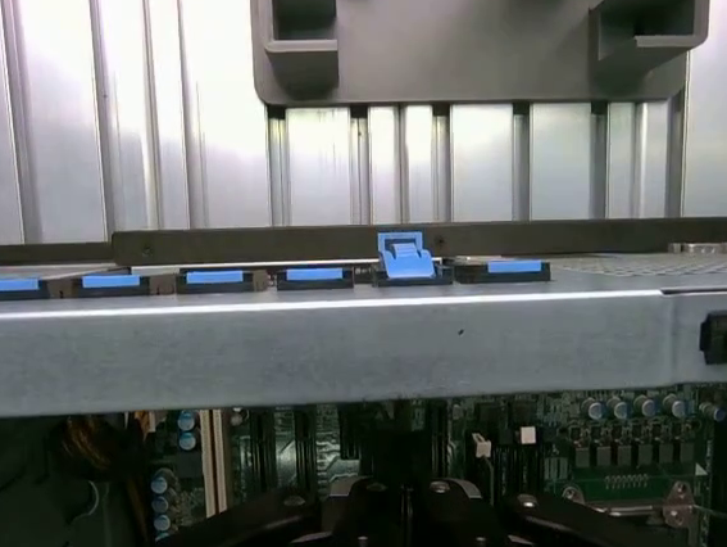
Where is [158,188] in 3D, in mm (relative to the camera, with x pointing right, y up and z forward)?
(-99, 41, 244)

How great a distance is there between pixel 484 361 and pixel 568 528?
3.8 centimetres

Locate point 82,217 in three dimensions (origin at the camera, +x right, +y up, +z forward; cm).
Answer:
(-13.5, 2.7, 24.3)

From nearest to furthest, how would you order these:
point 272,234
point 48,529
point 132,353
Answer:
point 132,353 < point 48,529 < point 272,234

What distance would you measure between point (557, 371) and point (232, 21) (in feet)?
0.749

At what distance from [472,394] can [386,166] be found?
0.181 meters

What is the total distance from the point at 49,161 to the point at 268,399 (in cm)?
22.1

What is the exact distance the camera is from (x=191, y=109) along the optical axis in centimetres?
24.3

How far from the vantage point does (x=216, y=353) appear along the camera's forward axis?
8.0 centimetres

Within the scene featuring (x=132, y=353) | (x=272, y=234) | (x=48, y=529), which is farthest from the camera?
(x=272, y=234)

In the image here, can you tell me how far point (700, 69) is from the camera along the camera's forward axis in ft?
0.827

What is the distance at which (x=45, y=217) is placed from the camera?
9.53 inches

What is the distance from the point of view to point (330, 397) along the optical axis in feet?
0.268

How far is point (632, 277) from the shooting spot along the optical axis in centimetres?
10.6

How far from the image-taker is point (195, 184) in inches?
9.64

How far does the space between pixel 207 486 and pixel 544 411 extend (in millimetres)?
161

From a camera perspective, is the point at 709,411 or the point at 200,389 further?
the point at 709,411

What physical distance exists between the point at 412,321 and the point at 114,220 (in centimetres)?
21.0

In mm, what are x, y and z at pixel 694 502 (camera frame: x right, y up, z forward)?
(165, -114, 244)

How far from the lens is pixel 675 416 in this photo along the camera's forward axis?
24.1 centimetres

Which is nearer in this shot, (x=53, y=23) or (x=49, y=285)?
(x=49, y=285)

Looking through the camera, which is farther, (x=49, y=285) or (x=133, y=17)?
(x=133, y=17)

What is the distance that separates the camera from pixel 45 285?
0.319 feet
